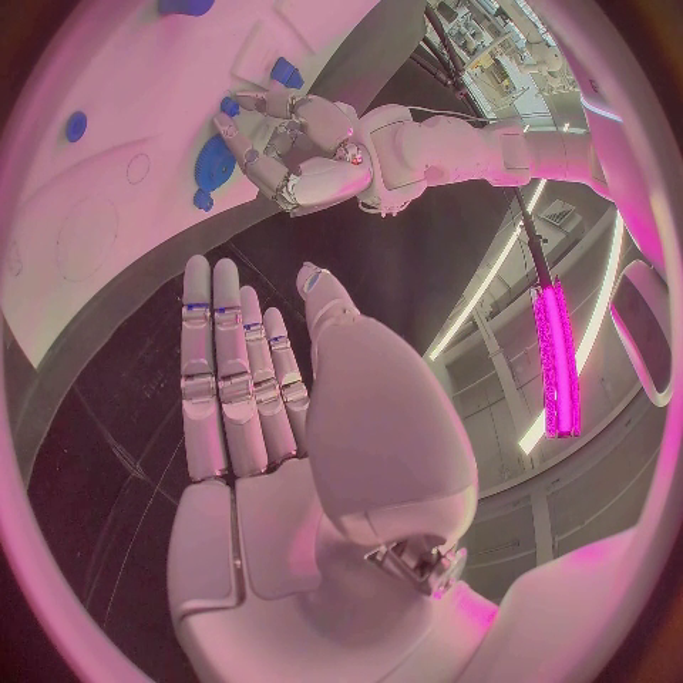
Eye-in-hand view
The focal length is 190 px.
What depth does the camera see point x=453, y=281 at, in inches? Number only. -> 41.9
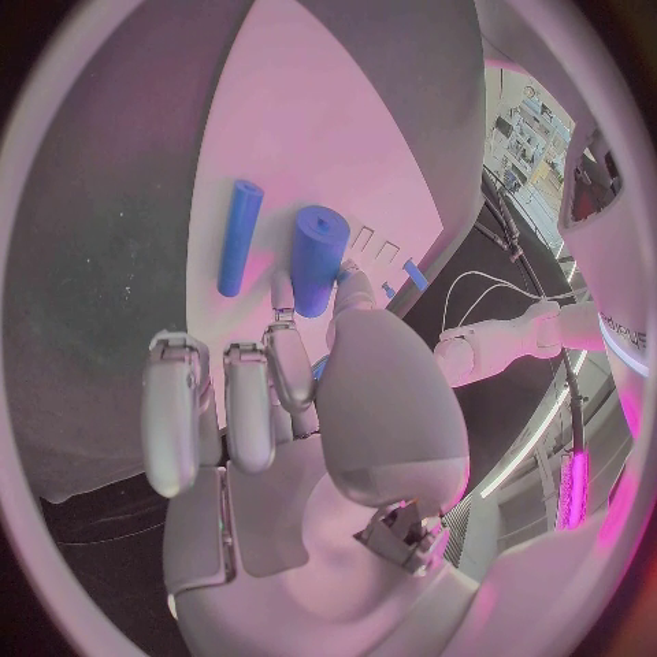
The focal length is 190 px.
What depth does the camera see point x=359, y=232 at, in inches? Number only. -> 6.0
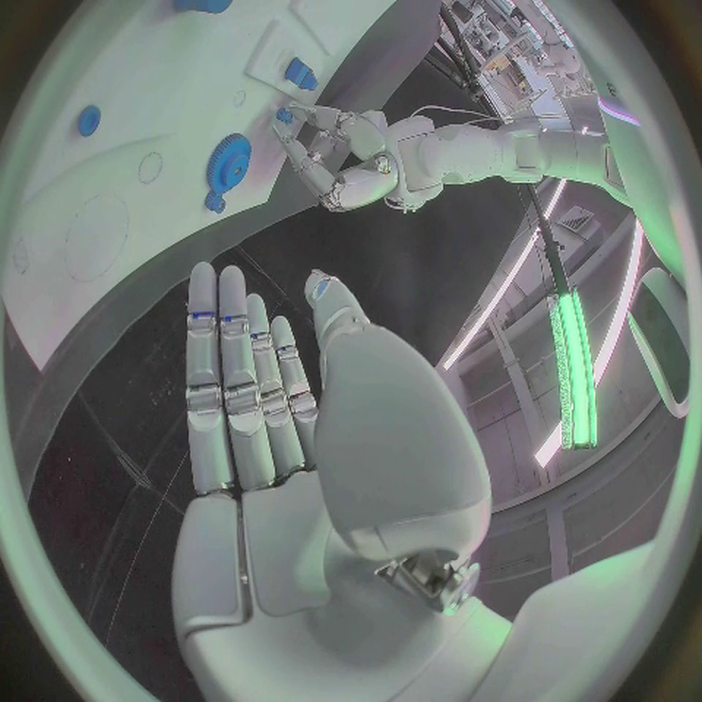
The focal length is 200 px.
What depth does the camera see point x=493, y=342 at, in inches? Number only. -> 86.6
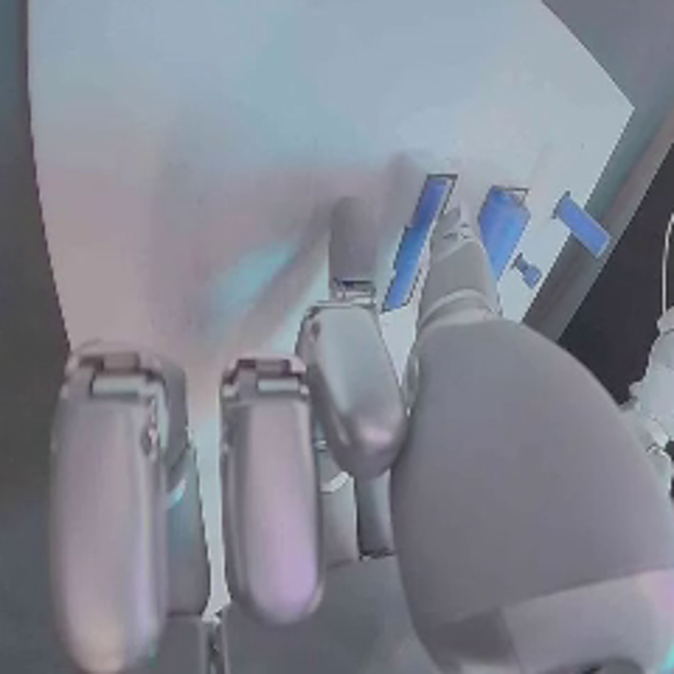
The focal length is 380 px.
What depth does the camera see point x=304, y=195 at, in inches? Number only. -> 4.6
